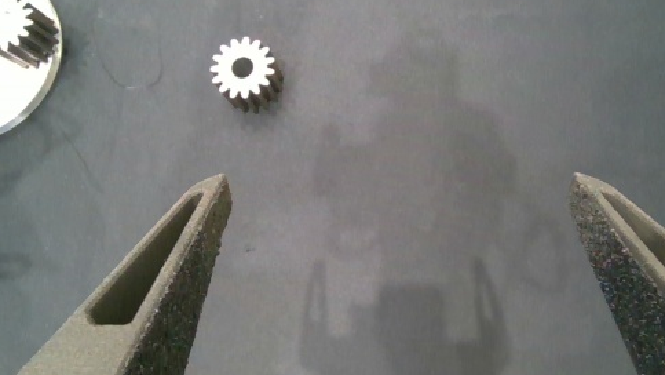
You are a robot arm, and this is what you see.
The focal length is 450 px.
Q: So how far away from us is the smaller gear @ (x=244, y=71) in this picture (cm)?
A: 30.5 cm.
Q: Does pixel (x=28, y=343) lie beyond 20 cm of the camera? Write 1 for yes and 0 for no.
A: 1
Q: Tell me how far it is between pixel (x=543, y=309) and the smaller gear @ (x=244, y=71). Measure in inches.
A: 9.7 in.
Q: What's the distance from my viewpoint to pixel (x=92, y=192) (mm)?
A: 318 mm.
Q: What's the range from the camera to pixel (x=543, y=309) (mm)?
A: 268 mm.
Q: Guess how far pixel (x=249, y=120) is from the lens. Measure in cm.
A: 31.5 cm.
